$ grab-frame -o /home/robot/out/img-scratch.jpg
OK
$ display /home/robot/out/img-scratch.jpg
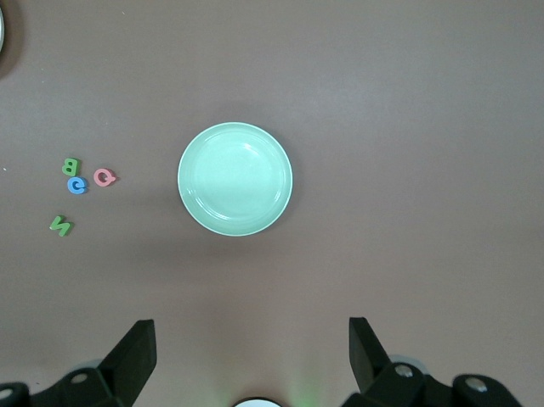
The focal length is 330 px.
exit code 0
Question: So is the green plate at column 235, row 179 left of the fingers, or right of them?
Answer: left

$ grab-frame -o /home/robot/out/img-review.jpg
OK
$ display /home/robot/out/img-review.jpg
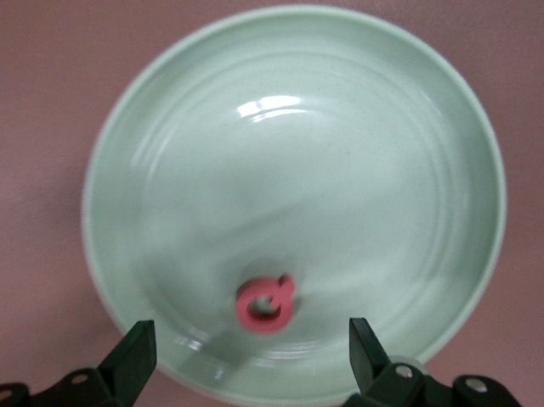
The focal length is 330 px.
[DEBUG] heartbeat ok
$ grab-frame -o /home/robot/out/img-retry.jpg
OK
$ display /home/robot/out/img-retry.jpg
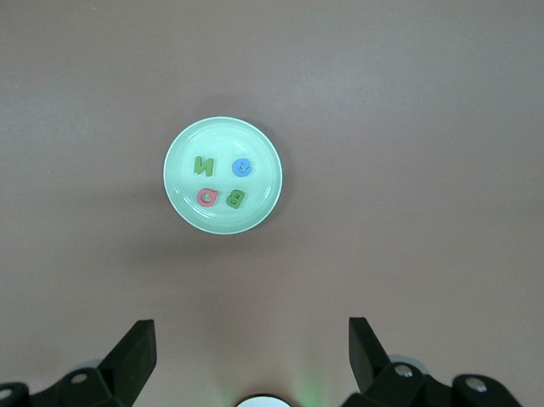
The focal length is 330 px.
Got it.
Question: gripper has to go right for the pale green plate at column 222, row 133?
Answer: no

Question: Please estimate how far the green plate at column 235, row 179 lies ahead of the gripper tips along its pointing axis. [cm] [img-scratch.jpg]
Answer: 43.6

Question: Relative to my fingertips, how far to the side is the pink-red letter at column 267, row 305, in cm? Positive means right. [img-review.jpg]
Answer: +0.7

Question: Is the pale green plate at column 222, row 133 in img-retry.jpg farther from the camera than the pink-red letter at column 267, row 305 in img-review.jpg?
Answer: yes

